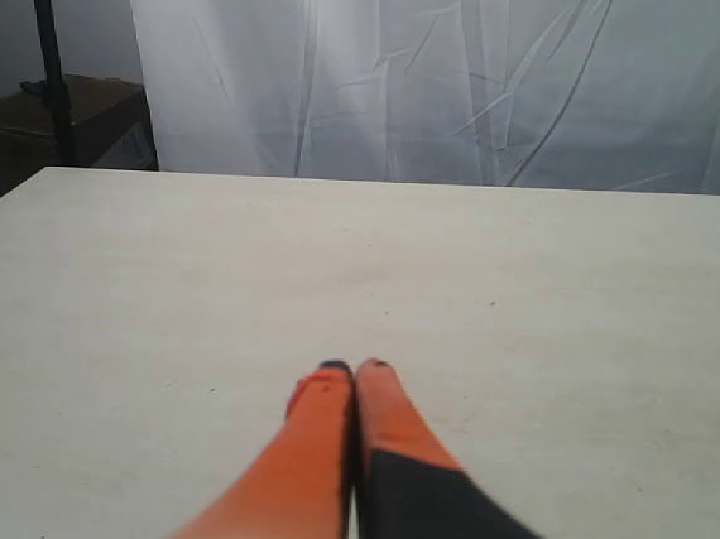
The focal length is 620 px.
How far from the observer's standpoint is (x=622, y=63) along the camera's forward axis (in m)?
0.72

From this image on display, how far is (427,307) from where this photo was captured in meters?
0.47

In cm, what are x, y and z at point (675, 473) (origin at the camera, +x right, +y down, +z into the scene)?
(17.1, 11.0, 34.9)

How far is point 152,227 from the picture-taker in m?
0.58

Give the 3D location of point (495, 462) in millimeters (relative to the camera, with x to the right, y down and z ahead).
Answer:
(75, 106, 352)

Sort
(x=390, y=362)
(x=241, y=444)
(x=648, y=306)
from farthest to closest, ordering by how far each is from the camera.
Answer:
(x=648, y=306) → (x=390, y=362) → (x=241, y=444)

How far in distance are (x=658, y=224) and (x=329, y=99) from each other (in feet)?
1.30

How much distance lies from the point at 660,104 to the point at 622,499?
556 mm

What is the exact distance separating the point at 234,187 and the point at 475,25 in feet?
1.09

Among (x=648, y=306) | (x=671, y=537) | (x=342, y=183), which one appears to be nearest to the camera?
(x=671, y=537)

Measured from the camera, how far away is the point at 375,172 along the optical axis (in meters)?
0.81

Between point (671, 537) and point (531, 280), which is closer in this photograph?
point (671, 537)

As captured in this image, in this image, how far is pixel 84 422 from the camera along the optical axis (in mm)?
368

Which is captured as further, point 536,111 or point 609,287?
point 536,111

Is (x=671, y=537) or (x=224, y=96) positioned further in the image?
(x=224, y=96)

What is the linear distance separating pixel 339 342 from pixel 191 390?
0.10 m

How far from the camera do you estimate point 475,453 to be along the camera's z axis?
35.6 centimetres

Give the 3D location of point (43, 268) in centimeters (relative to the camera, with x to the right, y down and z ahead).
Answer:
(-26.1, -0.1, 51.3)

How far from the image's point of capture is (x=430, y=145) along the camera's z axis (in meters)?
0.79

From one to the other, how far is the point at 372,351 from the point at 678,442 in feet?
0.62

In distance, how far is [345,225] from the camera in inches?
23.24

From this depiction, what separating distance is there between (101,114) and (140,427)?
0.60 metres

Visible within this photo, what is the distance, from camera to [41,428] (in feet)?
1.19
